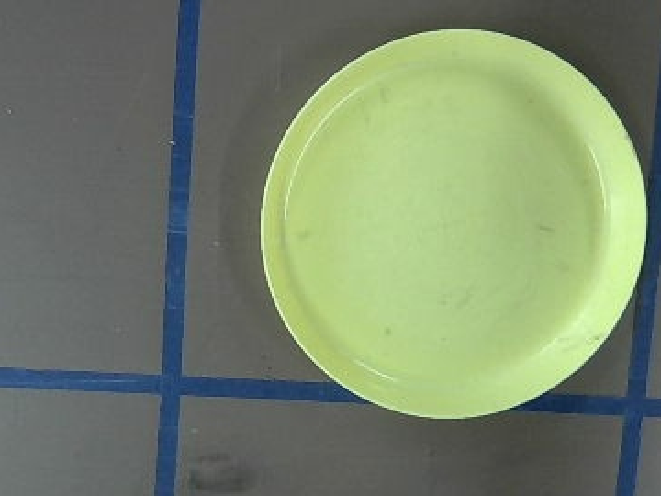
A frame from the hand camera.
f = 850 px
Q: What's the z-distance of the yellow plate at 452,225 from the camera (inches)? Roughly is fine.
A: 17
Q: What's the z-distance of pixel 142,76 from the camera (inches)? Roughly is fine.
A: 16
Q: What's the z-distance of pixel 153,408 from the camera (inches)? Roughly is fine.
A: 17
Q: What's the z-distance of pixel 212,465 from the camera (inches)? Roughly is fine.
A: 17
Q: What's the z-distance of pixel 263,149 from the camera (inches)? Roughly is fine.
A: 16
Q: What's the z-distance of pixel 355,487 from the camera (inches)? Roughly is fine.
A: 17
